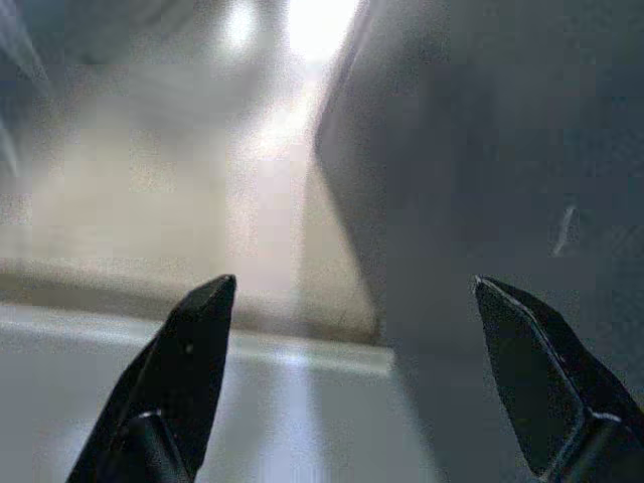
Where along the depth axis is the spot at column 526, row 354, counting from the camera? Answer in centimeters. Around 8.6 cm
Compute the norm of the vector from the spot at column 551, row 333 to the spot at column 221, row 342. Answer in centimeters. Around 7.4 cm
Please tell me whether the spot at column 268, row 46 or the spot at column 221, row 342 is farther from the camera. The spot at column 268, row 46
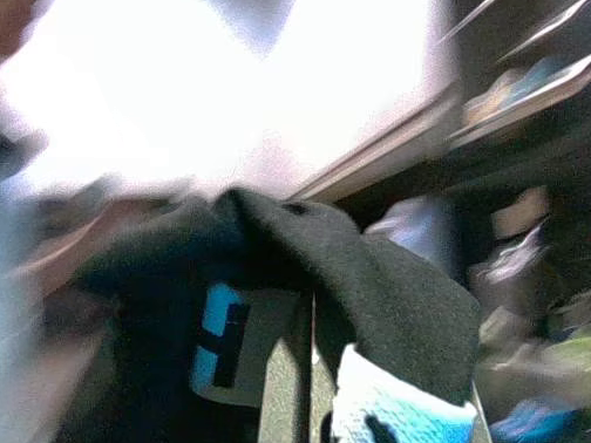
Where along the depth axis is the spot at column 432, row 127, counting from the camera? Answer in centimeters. Around 89.5 cm
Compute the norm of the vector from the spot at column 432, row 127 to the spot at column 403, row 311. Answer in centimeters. Around 89.0 cm
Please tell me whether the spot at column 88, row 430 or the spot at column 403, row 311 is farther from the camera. The spot at column 88, row 430
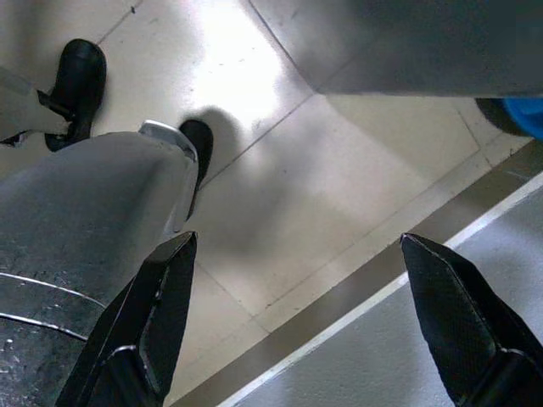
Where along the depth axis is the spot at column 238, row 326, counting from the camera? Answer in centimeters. Around 74.3 cm
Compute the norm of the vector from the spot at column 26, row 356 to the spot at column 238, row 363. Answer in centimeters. Around 74.4 cm
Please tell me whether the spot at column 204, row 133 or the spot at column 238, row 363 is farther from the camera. The spot at column 238, row 363
